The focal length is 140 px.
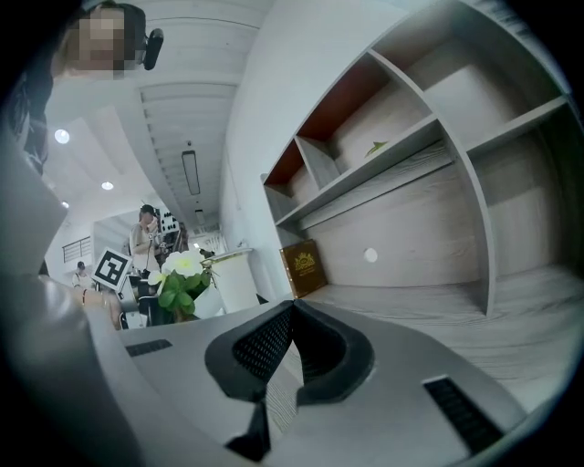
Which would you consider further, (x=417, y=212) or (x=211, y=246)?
(x=211, y=246)

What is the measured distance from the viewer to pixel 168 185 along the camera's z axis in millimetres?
2162

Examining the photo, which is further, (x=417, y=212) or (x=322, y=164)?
(x=322, y=164)

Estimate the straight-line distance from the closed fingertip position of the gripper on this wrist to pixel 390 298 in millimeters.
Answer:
358

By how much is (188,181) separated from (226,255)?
1936 mm

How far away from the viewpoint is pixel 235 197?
1.74 m

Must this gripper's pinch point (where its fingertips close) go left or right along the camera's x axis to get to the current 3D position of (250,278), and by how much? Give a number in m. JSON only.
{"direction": "left", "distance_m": 0.368}

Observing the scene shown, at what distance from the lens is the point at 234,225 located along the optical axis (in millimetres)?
2224

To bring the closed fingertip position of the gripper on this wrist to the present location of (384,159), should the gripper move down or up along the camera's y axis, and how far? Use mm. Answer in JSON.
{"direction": "up", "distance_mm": 208}

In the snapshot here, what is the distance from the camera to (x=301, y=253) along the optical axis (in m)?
0.58

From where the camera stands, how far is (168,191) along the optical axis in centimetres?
228.3

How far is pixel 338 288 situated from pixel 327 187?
391 millimetres

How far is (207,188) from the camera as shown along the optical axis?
115.24 inches

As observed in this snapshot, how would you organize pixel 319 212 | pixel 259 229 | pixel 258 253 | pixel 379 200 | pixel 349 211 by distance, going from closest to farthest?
pixel 379 200, pixel 349 211, pixel 319 212, pixel 259 229, pixel 258 253

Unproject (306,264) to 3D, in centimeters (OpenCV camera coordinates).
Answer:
(5.6, 13.0, 57.8)

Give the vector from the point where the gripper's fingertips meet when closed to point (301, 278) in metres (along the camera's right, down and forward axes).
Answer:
(0.043, 0.135, 0.451)

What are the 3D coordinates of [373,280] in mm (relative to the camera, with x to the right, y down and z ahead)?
(272, 158, 414)

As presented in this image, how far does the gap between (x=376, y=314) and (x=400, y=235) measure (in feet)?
0.71

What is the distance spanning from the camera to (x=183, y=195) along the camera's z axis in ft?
9.05

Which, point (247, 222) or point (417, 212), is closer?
point (417, 212)

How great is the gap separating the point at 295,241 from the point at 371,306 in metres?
0.41

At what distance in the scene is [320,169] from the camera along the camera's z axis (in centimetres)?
38.6

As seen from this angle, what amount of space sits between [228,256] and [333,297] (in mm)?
896

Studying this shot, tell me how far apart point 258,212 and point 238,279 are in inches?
22.77

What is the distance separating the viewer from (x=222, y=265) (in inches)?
40.37

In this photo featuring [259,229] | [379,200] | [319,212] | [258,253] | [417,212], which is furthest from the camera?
[258,253]

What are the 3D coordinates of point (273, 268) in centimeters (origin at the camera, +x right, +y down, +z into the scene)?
(-17.1, 30.4, 116.9)
